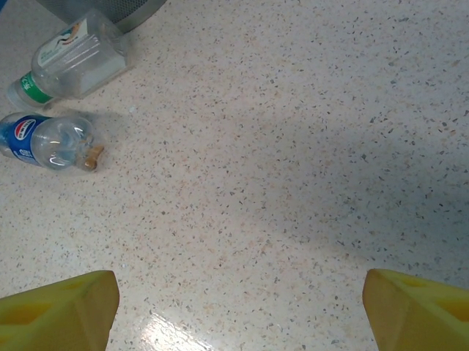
(1) What distance along the pointing axis separates the jaws from the bottle at (77, 61) in cm?
Solution: 27.6cm
(2) Before grasping the bottle at (77, 61), what lateral and vertical alignment move is needed in cm?
Solution: left by 18.1cm, up by 4.9cm
